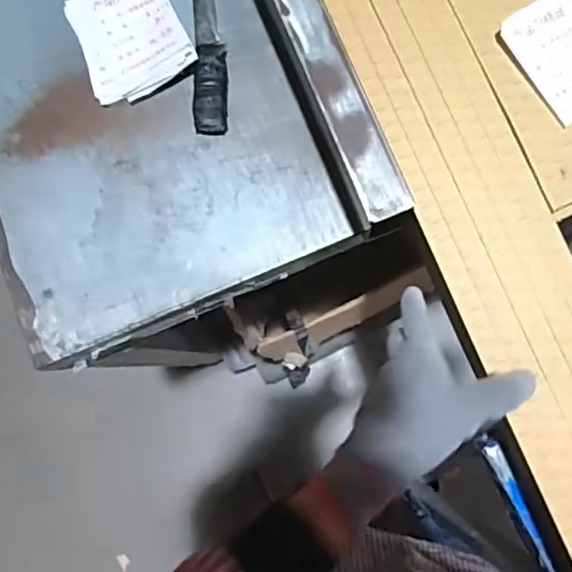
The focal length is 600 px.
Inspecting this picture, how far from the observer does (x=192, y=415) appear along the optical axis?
4.433 ft

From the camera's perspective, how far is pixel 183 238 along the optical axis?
1.777 ft

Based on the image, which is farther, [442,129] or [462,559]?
[462,559]

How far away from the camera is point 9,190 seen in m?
0.56

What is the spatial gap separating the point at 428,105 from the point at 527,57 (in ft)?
0.30

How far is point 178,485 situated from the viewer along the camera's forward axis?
4.344ft

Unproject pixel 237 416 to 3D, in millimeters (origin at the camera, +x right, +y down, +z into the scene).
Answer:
(-106, 293, 1386)

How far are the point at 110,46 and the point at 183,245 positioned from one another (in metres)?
0.20

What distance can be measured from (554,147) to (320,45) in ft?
0.68

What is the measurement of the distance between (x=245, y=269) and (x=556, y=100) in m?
0.30

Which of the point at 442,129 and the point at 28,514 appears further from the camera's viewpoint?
the point at 28,514

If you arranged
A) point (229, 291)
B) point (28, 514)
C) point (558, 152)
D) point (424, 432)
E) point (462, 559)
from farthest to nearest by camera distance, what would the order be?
1. point (28, 514)
2. point (462, 559)
3. point (229, 291)
4. point (558, 152)
5. point (424, 432)

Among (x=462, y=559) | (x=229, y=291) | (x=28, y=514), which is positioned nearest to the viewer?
(x=229, y=291)

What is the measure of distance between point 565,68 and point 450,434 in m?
0.32

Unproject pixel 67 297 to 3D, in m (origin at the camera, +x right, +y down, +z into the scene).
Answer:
(-0.191, 0.009, 0.542)

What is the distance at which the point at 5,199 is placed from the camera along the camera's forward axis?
0.56 m

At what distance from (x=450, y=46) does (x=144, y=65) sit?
278 mm

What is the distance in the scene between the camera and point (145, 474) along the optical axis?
1337mm

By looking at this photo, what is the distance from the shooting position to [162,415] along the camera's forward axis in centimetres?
135.2

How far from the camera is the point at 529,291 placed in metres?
0.47

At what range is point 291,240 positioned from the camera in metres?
0.54

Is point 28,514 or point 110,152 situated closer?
point 110,152

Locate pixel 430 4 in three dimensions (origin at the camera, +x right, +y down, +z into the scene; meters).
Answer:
(0.125, -0.243, 0.498)
